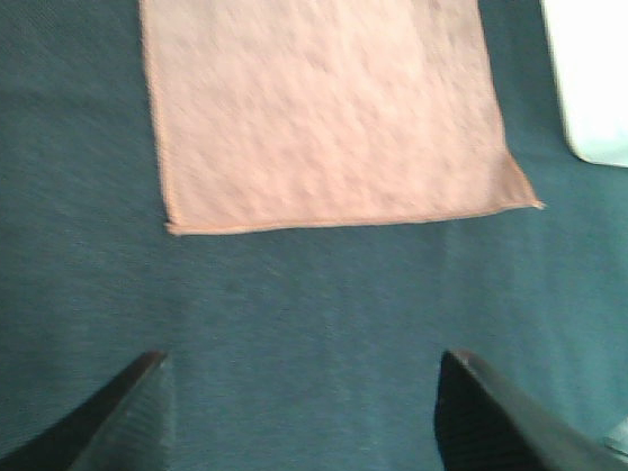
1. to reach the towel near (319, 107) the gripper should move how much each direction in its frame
1.3 cm to the right, 2.7 cm up, 27.6 cm forward.
